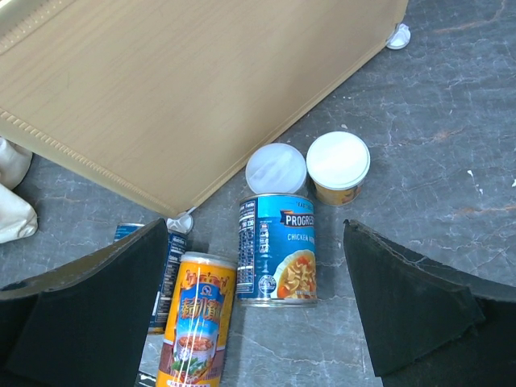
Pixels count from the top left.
Input: If the tall can at x=197, y=324 slid into the white-lidded can at x=337, y=157, which way would the white-lidded can at x=337, y=157 get knocked from the camera's view, right or left?
Output: right
Input: In OpenGL-style texture coordinates with v = 0 at the bottom of the image, which has the greater v, the white-lidded can at x=337, y=157 or the tall can at x=197, y=324?
Output: the white-lidded can
Input: Would the claim 'the white-lidded can at x=337, y=157 sits to the left of the tall can at x=197, y=324 from the camera's view' be accurate?
Output: no
